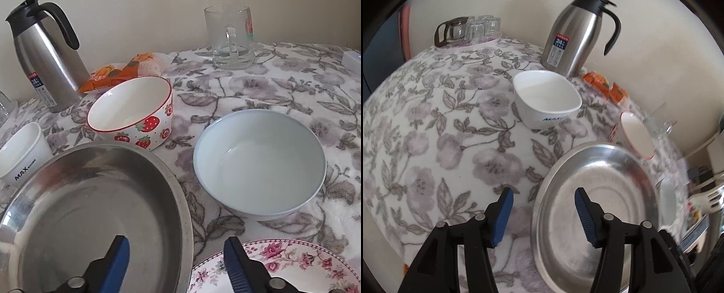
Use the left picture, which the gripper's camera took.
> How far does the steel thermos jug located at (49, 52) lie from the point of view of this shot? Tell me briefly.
Looking through the camera, the steel thermos jug located at (49, 52) is about 36.7 centimeters away.
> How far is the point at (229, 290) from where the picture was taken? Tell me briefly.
The point at (229, 290) sits 14.5 centimeters from the camera.
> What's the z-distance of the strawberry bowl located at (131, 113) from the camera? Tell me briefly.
The camera is separated from the strawberry bowl located at (131, 113) by 33.0 centimeters.
